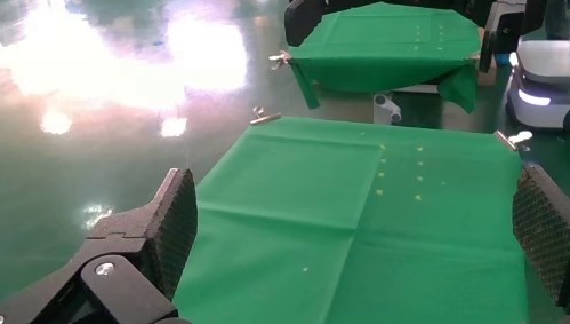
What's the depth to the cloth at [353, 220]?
96.6 centimeters

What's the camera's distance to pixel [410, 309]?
76.4 centimeters

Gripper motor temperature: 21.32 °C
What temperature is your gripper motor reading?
21.32 °C

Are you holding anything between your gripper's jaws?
No, there is nothing between the jaws.

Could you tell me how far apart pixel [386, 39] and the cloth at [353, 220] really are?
135.1 centimeters

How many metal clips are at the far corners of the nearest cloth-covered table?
There are two clips.

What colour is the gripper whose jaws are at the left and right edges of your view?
The gripper is black.

